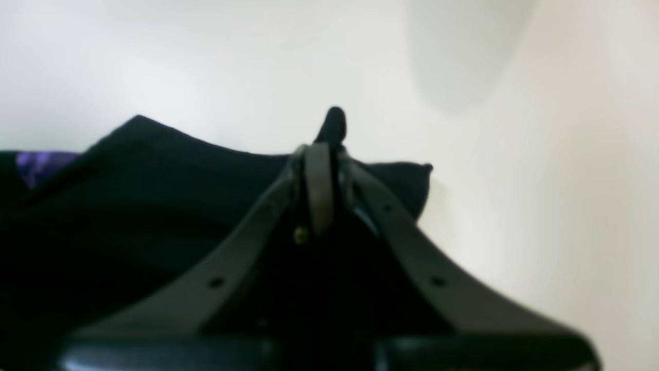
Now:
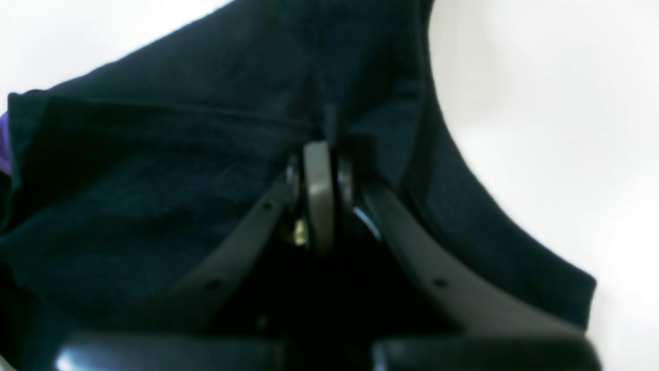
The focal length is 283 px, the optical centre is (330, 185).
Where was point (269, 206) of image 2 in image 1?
on the gripper
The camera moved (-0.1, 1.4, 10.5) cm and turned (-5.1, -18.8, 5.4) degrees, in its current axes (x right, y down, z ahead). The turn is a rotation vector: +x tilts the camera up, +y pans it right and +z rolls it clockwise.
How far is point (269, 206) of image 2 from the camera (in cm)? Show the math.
Same point in image 1: it moves with the camera, so can't triangulate
Estimated depth ≈ 8.8 cm
